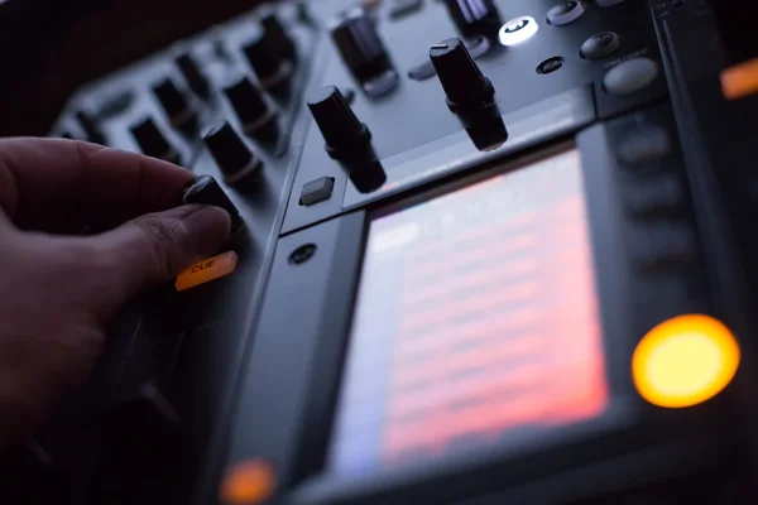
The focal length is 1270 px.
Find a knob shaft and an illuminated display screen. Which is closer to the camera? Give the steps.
Knob shaft: at (339, 124), depth ≈ 38.3 cm
Illuminated display screen: at (474, 322), depth ≈ 30.1 cm
Comparison: 30.1 < 38.3
Closer: illuminated display screen
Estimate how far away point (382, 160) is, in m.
0.374
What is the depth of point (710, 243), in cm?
27.9
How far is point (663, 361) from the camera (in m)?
0.269
